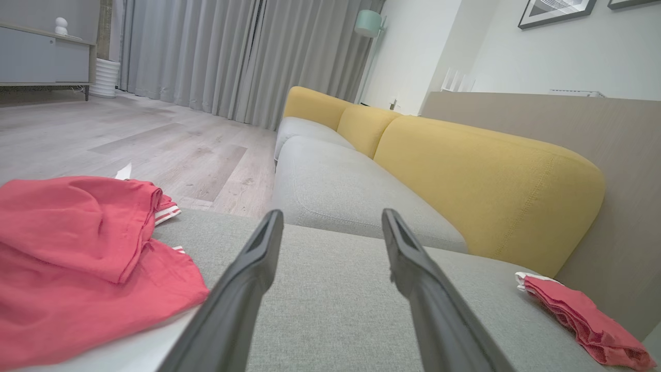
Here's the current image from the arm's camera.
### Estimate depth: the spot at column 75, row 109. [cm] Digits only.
180.0

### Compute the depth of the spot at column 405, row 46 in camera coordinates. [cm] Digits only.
232.6

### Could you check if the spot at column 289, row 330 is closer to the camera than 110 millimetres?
no

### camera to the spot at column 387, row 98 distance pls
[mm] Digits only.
2486

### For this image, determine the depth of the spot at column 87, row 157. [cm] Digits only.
120.3

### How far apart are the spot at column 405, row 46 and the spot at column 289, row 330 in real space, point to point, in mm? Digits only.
2700

